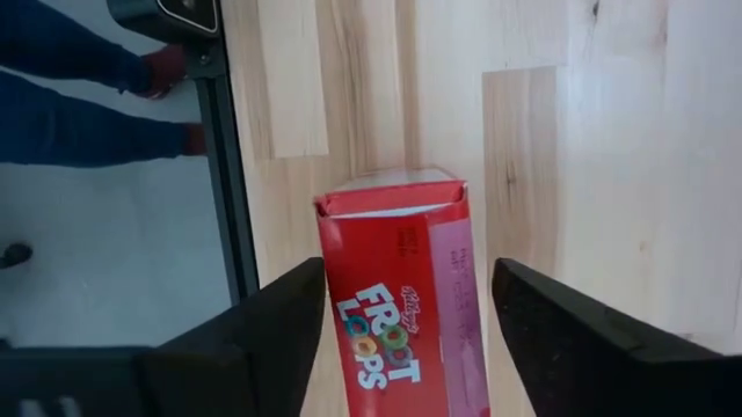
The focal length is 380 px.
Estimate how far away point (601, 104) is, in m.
0.192
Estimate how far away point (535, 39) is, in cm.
19.1
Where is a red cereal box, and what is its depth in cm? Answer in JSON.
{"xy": [395, 227], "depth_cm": 9.4}
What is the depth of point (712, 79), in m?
0.182
